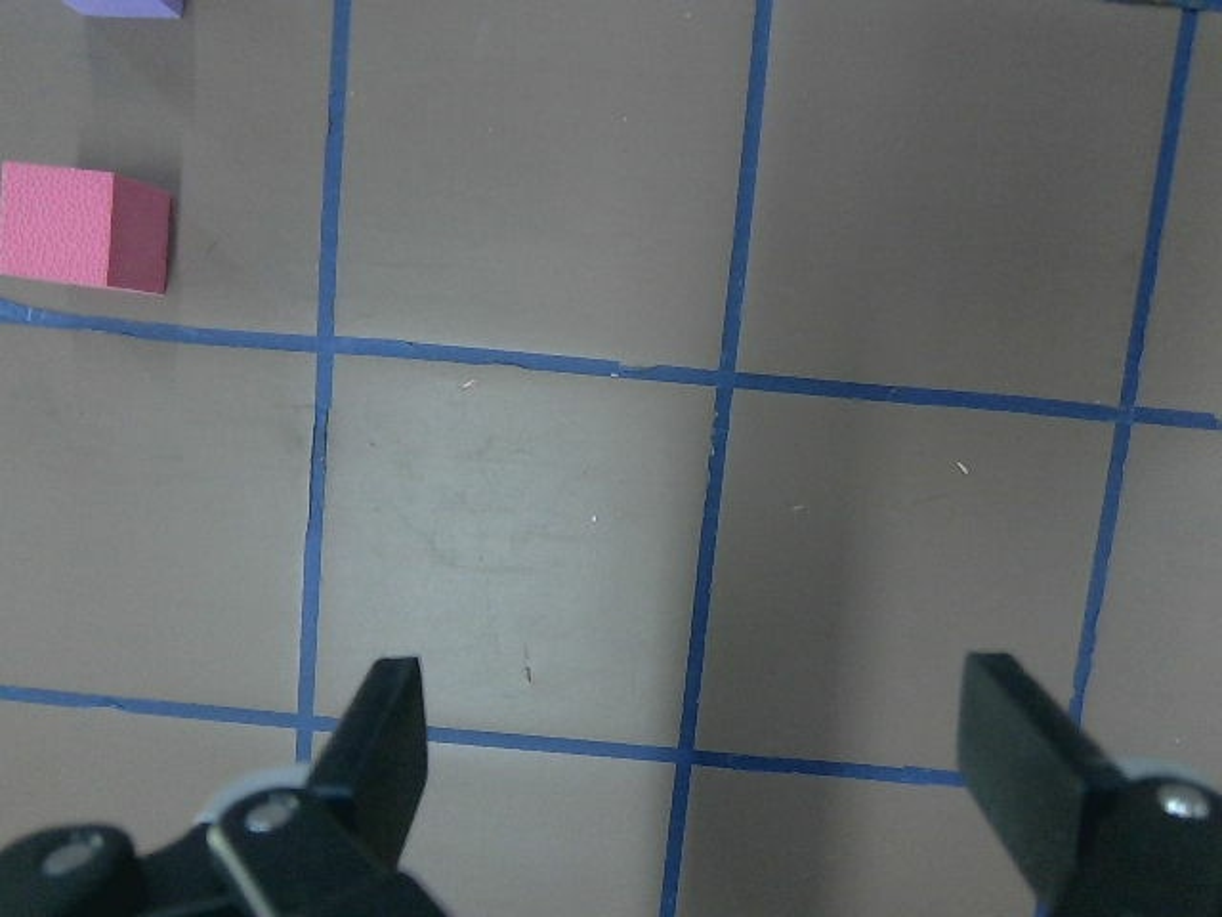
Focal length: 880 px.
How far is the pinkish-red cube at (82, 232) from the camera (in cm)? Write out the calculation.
Actual span ≈ 5.2 cm
Edge pixels: (77, 283), (89, 171)
Span in the image = sqrt((89 - 77)^2 + (283 - 171)^2) = 113 px
Distance from the camera = focal length * actual span / span in the image = 880 * 5.2 / 113 = 40.5 cm
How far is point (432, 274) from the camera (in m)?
0.473
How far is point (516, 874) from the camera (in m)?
0.518
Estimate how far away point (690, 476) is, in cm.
48.7
